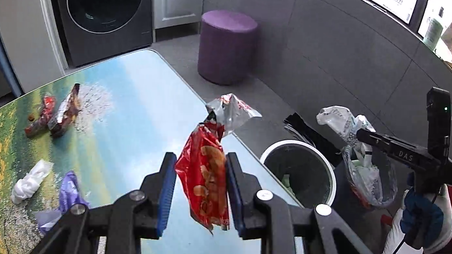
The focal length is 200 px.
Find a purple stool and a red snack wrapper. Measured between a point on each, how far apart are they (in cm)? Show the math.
Purple stool: at (228, 34), depth ≈ 90.1 cm
Red snack wrapper: at (38, 125), depth ≈ 25.0 cm
Gap in the image plane ≈ 54.7 cm
Depth gap = 90.1 - 25.0 = 65.1 cm
Straight-line distance = sqrt(gap in the image plane^2 + depth gap^2) = sqrt(54.7^2 + 65.1^2) = 85.0 cm
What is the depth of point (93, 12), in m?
0.97
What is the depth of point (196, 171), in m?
0.11
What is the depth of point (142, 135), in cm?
28.4
